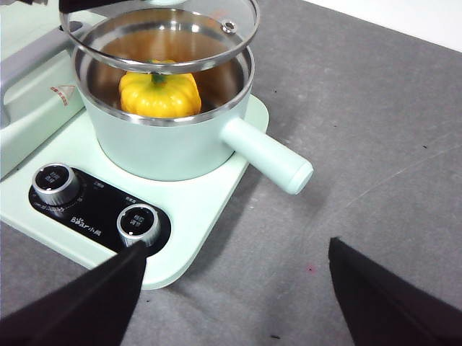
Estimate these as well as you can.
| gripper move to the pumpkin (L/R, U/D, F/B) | 78 millimeters left, 27 millimeters up and 217 millimeters forward |
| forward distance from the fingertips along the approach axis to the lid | 261 millimeters |
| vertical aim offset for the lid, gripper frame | 83 millimeters up |
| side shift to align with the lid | 39 millimeters left |
